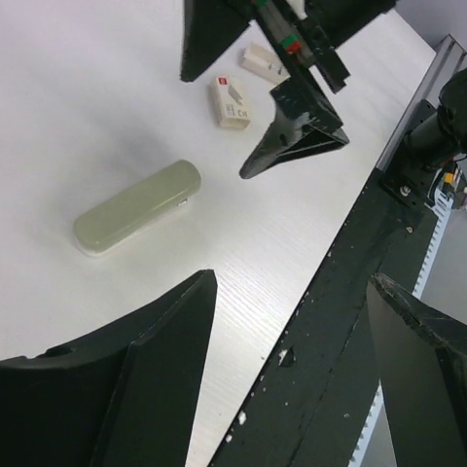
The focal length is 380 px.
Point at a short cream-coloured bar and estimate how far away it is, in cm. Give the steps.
Position in the image: (136, 206)
Opposite edges: (79, 241), (196, 170)
Size in the image = sqrt((196 - 79)^2 + (241 - 170)^2) = 137 px
Real size: about 10.3 cm
Depth = focal length * real size / size in the image = 380 * 10.3 / 137 = 28.6 cm
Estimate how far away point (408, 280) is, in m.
0.453
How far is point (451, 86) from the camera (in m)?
0.431
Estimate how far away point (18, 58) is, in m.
0.326
